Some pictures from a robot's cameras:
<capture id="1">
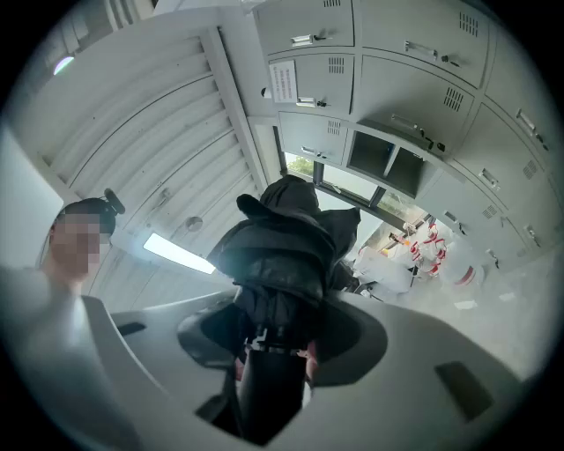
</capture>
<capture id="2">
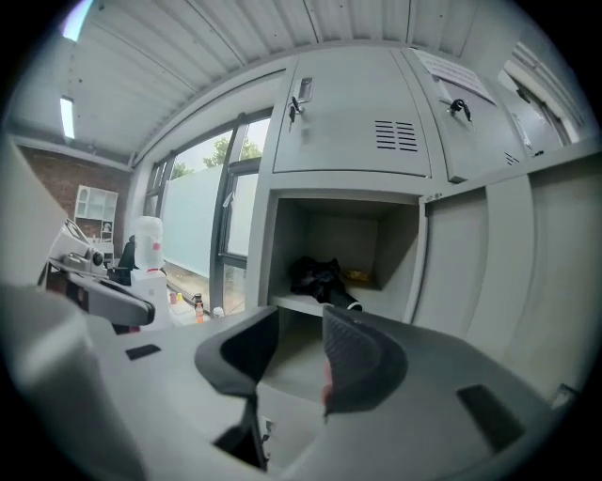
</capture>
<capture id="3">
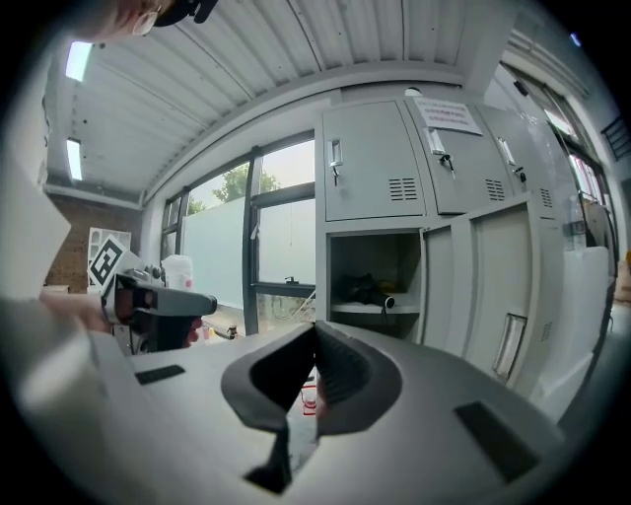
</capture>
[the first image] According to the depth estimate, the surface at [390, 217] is 1.45m from the camera.
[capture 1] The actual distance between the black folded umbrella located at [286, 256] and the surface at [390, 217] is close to 1.96m.
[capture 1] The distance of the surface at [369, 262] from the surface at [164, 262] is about 2.81m.
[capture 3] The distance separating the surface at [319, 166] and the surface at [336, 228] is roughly 0.20m.
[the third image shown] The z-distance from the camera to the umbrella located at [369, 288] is 0.42m.
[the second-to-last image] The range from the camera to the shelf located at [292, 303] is 0.27m.
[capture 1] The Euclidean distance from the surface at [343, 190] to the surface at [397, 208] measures 0.75m.
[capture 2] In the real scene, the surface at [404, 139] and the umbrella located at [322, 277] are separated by 0.29m, point to point.
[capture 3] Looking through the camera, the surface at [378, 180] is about 0.36m away.
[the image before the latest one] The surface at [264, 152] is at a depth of 0.25m.
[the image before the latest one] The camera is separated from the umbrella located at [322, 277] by 0.29m.
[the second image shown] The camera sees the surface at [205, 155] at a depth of 1.42m.
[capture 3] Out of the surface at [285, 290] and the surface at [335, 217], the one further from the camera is the surface at [285, 290].
